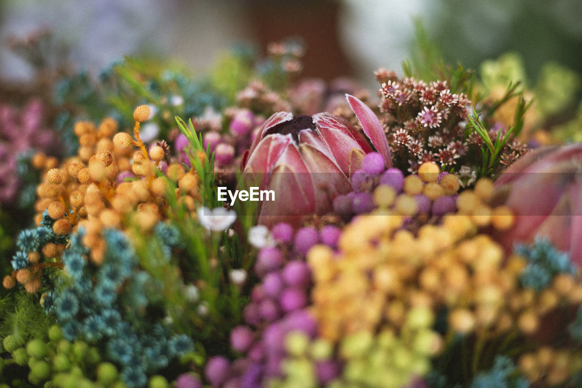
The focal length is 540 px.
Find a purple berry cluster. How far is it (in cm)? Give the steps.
Pixel: (273, 310)
Opposite edges: (238, 385), (311, 227)
Size in the image = √((311 − 238)² + (385 − 227)²) = 174 px
True size ≈ 6.7 cm
Depth = focal length × true size ÷ size in the image = 540 × 6.7 ÷ 174 = 20.8 cm
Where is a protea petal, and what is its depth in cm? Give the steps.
Pixel: (288, 189)
Opposite edges: (279, 221), (296, 147)
Size in the image = √((296 − 279)² + (221 − 147)²) = 76 px
True size ≈ 3.4 cm
Depth = focal length × true size ÷ size in the image = 540 × 3.4 ÷ 76 = 24.2 cm
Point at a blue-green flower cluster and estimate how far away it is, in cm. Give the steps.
Pixel: (113, 309)
Opposite edges: (69, 244), (156, 370)
Size in the image = √((156 − 69)² + (370 − 244)²) = 153 px
True size ≈ 6.1 cm
Depth = focal length × true size ÷ size in the image = 540 × 6.1 ÷ 153 = 21.5 cm
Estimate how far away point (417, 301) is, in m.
0.186
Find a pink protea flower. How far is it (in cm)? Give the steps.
Pixel: (307, 161)
Opposite edges: (259, 210), (373, 114)
Size in the image = √((373 − 259)² + (210 − 114)²) = 149 px
True size ≈ 6.7 cm
Depth = focal length × true size ÷ size in the image = 540 × 6.7 ÷ 149 = 24.3 cm
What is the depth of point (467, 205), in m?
0.211
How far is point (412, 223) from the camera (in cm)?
22.4
